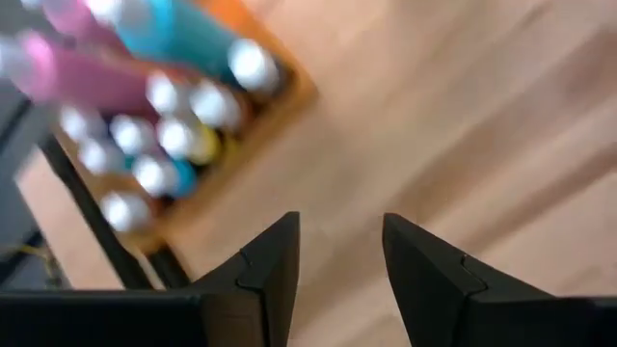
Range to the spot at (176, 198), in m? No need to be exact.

0.28 m

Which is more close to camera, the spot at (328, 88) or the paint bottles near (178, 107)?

The paint bottles near (178, 107)

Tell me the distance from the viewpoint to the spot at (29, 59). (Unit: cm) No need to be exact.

23 cm

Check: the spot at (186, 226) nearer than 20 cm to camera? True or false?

False

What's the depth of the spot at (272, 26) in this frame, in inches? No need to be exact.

13 in

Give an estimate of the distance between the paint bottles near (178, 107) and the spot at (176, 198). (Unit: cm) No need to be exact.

8 cm

